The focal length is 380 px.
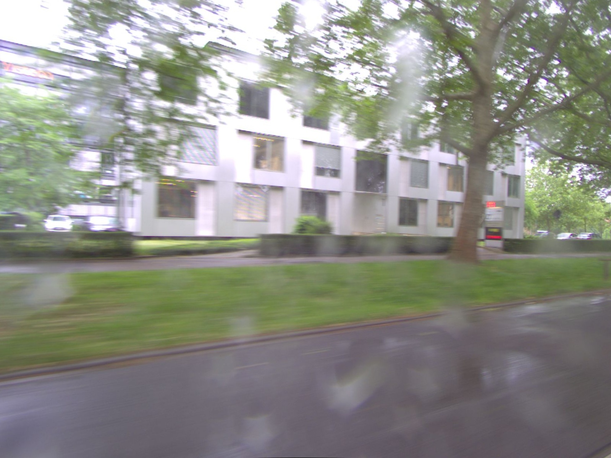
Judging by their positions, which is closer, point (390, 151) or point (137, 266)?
point (137, 266)

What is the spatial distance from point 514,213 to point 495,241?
22108 mm

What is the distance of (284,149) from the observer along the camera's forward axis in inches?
1064

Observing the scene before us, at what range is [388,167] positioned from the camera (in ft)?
106

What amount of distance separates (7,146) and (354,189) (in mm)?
29636

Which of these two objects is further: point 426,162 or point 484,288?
point 426,162

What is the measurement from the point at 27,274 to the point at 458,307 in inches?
346

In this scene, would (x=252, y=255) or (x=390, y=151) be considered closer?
(x=252, y=255)

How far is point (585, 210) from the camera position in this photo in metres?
65.0

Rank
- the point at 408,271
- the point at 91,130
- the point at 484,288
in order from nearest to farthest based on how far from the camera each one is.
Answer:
the point at 484,288 → the point at 408,271 → the point at 91,130

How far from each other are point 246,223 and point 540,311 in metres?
20.4

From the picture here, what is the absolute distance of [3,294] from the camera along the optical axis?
6.21m

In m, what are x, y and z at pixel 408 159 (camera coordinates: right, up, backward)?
(9.23, 6.00, -33.75)

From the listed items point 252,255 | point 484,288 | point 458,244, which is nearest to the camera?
point 484,288

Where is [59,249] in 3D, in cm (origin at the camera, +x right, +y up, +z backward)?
(-760, -61, -1156)

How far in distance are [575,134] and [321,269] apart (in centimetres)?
2883

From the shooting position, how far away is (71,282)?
7.12 meters

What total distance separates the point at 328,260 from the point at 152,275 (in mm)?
5266

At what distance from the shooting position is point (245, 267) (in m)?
9.82

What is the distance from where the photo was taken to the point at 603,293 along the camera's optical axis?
30.5 feet

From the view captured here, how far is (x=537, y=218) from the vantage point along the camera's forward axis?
6170 centimetres

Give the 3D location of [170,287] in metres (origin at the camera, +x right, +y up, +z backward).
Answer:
(-2.62, -1.10, -7.27)

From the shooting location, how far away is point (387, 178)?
106 feet
